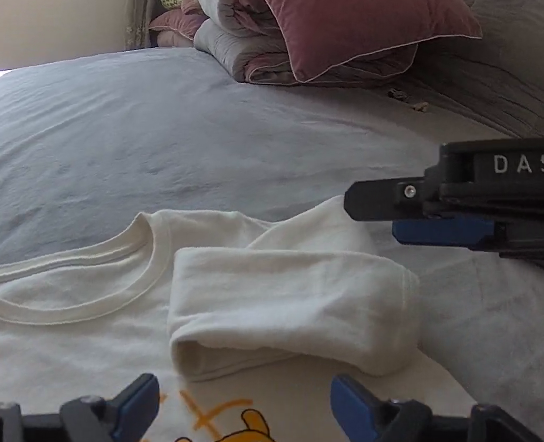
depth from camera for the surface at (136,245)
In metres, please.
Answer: 0.288 m.
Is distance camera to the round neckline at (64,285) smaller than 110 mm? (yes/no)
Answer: No.
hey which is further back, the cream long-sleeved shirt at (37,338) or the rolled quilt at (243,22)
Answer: The rolled quilt.
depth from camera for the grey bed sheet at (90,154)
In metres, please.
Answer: 0.436 m.
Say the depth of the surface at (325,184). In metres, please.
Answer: 0.419 m.
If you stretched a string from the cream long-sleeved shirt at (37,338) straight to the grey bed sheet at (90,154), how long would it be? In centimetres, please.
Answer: 29.3 cm.
